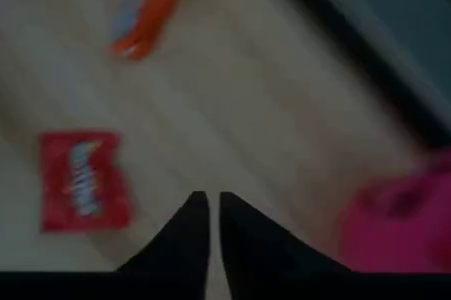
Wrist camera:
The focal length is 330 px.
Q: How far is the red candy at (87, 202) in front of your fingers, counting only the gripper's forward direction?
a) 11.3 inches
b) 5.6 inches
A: b
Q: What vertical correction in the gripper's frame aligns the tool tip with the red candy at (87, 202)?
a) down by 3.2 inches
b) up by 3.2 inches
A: a
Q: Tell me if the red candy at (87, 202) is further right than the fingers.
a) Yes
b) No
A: b
